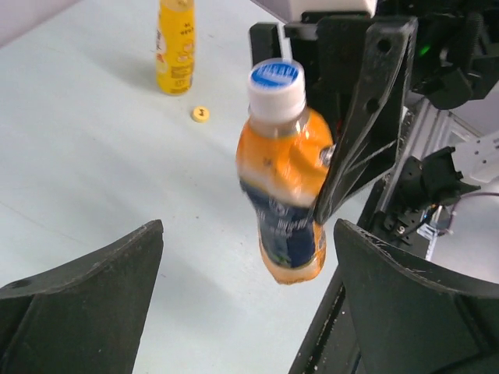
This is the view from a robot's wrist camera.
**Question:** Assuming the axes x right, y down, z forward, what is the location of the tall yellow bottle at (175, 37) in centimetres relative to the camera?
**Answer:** -11.7, -23.3, 46.2

